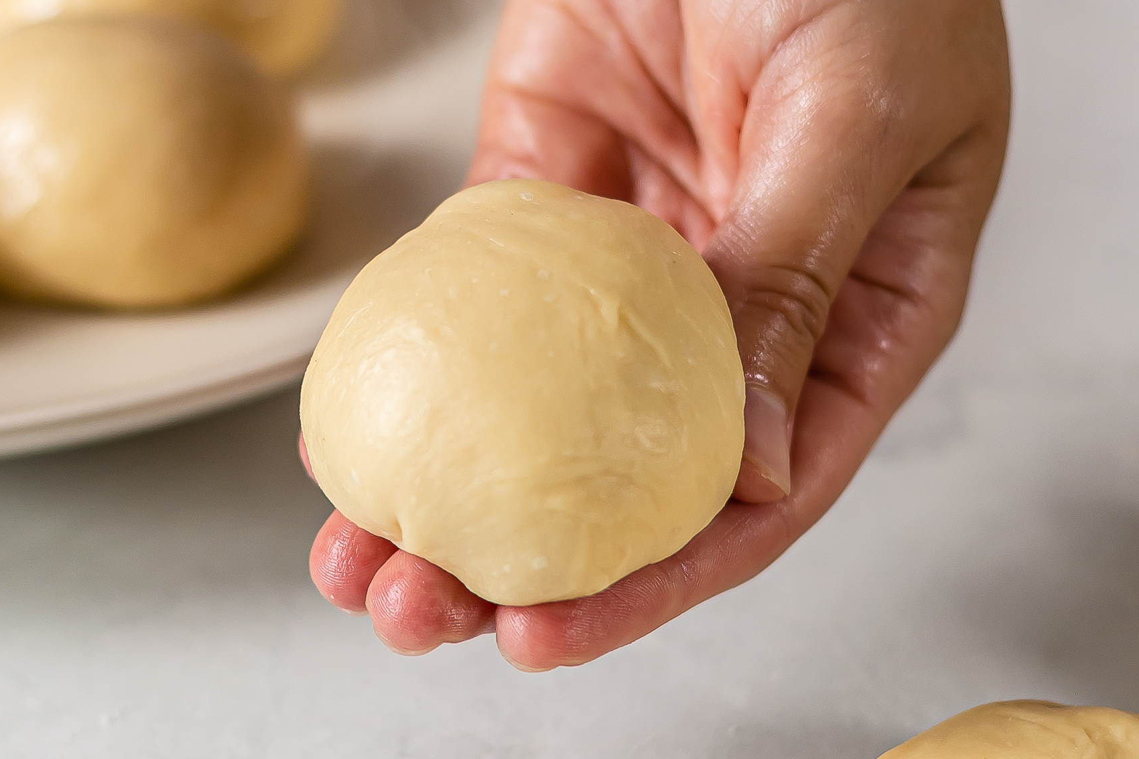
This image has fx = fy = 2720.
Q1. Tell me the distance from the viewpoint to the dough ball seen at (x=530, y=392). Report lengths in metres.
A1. About 0.416m

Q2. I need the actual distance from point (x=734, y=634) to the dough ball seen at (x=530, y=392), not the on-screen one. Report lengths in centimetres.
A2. About 11.2cm

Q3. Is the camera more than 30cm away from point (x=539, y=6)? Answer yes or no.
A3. Yes

